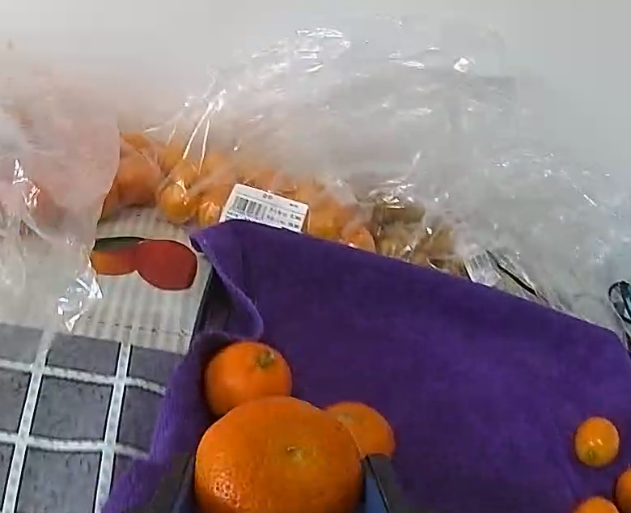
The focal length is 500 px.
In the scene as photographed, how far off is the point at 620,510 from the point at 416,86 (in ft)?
1.14

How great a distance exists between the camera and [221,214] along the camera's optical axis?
13.76 inches

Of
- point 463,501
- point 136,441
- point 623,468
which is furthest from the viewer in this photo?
point 623,468

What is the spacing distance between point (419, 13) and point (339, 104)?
115 millimetres

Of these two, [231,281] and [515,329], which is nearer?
[231,281]

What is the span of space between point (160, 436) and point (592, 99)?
494 millimetres

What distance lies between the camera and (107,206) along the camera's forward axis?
335mm

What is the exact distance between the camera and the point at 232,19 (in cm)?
37.0

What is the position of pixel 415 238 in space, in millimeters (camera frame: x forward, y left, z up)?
(377, -76, 15)

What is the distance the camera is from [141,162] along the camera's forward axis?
0.36 metres

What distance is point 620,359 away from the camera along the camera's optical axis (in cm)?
34.5

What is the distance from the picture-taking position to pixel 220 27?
374 millimetres

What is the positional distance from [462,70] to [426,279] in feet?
0.48

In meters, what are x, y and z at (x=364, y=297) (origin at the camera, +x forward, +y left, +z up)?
(0.324, -0.032, -0.026)

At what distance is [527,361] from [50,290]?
321 mm

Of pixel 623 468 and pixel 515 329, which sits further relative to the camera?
pixel 515 329

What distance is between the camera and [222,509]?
9.2 centimetres

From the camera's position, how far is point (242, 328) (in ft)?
0.82

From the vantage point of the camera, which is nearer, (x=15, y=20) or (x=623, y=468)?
(x=623, y=468)

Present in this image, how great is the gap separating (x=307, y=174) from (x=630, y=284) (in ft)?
1.58

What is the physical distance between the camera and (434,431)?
0.26m

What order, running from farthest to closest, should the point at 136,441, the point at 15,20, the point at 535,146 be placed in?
the point at 535,146 → the point at 15,20 → the point at 136,441

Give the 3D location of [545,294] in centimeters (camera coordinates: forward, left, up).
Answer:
(39.0, -19.5, -2.6)
